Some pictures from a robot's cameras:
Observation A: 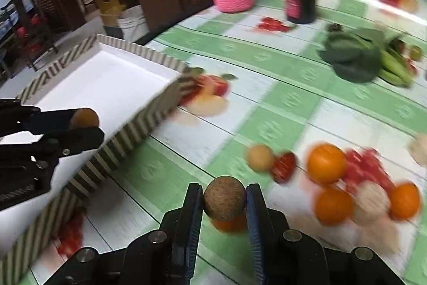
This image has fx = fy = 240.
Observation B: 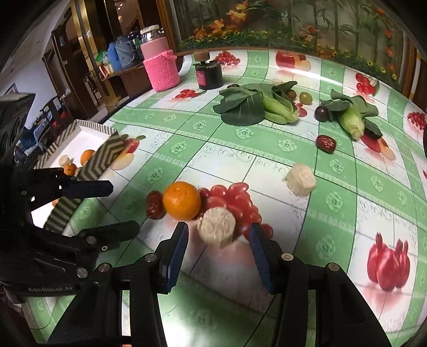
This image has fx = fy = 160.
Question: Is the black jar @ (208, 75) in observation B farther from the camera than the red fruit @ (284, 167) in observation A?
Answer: yes

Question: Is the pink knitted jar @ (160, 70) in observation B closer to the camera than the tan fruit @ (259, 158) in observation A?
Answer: no

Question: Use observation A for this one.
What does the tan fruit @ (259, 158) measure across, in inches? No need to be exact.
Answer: ~1 inch

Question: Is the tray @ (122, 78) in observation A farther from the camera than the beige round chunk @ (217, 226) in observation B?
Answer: yes

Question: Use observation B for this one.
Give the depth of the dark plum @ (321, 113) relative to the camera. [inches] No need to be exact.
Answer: ~8 inches

